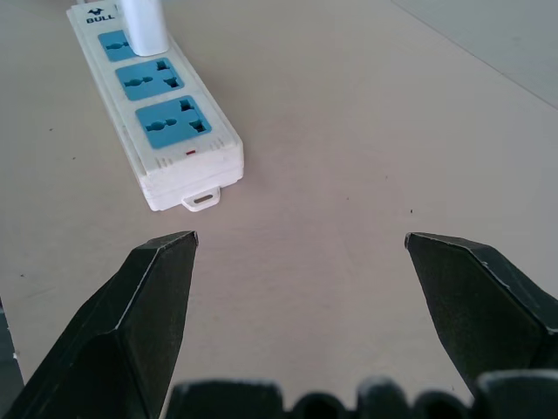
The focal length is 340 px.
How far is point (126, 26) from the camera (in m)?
0.208
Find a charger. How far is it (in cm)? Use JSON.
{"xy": [141, 24], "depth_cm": 20.5}
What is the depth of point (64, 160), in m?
0.217
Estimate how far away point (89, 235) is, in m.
0.190
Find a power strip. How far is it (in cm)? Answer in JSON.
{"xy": [161, 113], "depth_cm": 19.2}
